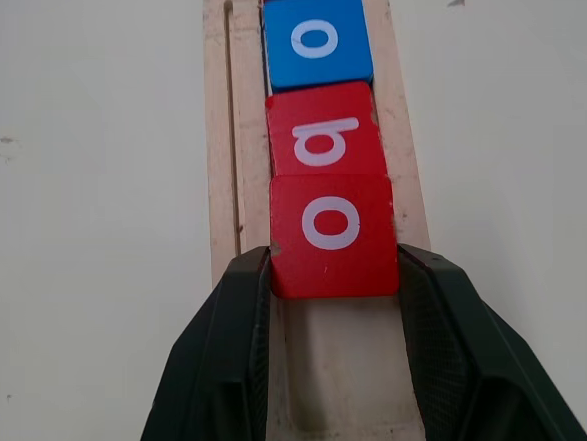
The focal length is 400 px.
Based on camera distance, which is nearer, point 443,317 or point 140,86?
point 443,317

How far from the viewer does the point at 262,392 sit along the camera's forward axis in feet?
0.24

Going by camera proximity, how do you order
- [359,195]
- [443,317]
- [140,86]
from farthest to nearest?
[140,86] > [359,195] > [443,317]

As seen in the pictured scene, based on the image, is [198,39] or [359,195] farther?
[198,39]

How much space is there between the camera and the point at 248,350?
6.3cm

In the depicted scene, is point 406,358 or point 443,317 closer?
point 443,317

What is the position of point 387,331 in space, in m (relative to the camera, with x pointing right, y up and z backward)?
(0.024, -0.028, -0.100)

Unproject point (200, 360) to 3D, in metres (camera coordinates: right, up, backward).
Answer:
(-0.015, -0.022, -0.062)

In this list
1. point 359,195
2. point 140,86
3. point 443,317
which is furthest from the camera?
point 140,86

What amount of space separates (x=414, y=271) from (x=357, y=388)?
3.5 cm

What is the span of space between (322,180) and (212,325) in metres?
0.05

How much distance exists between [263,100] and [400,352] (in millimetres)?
80

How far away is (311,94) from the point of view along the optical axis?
0.360ft

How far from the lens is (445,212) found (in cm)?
11.5

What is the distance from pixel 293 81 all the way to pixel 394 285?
6.3cm

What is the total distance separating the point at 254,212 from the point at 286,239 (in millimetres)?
21

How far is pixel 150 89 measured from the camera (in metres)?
0.13

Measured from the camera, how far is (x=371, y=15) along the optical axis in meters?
0.12

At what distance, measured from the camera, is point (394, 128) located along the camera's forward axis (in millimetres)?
114

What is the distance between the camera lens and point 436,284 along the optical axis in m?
0.07

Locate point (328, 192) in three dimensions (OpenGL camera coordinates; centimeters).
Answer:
(0.8, 0.7, -9.5)

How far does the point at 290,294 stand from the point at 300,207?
0.02 meters

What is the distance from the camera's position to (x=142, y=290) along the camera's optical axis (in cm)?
11.8
